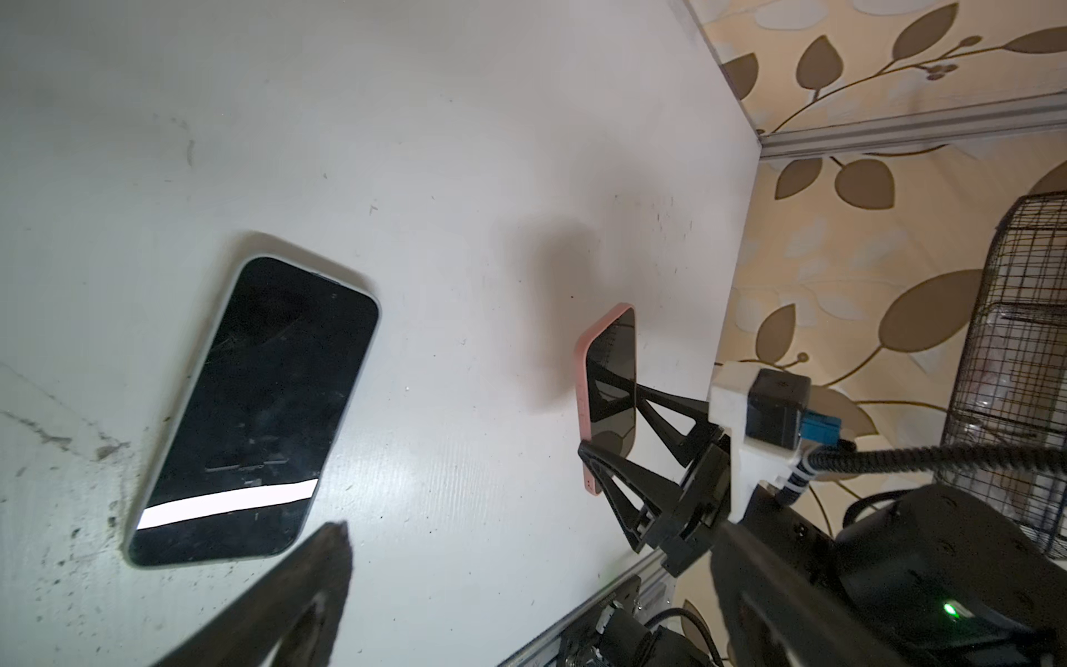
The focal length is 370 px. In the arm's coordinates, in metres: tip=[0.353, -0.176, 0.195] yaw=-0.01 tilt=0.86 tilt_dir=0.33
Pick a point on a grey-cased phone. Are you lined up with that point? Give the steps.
Grey-cased phone: pixel (254, 409)
Where the gripper would land, going straight down: (309, 384)
Offset right in the picture ≈ -0.026 m
Offset up in the picture ≈ -0.006 m
Picture right, in the arm's axes = (cos(yaw), sin(yaw)) = (cos(-0.01), sin(-0.01)) = (1.000, -0.010)
Picture up, in the arm's axes = (-sin(yaw), cos(yaw)) = (0.010, 1.000)
Move = offset right · picture right + offset up · picture up = -0.026 · (1.000, -0.010) + (-0.006) · (0.010, 1.000) = (-0.026, -0.006) m
New position = tip + move = (0.353, -0.176) + (-0.026, -0.006) = (0.327, -0.182) m
Distance to move = √((-0.026)² + (-0.006)²) = 0.027 m
Lined up (within 0.02 m)? 0.027 ≥ 0.02, so no
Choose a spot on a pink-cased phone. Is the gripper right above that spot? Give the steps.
Pink-cased phone: pixel (612, 357)
Where the gripper would land, going straight down: (309, 384)
Offset right in the picture ≈ 0.188 m
Offset up in the picture ≈ -0.009 m (measured in the arm's xy plane; from this camera angle, the point appears above the landing spot)
Picture right, in the arm's axes = (cos(yaw), sin(yaw)) = (cos(-0.01), sin(-0.01)) = (1.000, -0.010)
Picture up, in the arm's axes = (-sin(yaw), cos(yaw)) = (0.010, 1.000)
Move = offset right · picture right + offset up · picture up = 0.188 · (1.000, -0.010) + (-0.009) · (0.010, 1.000) = (0.188, -0.011) m
New position = tip + move = (0.353, -0.176) + (0.188, -0.011) = (0.541, -0.187) m
Distance to move = √(0.188² + (-0.011)²) = 0.188 m
Lined up (within 0.02 m)? 0.188 ≥ 0.02, so no
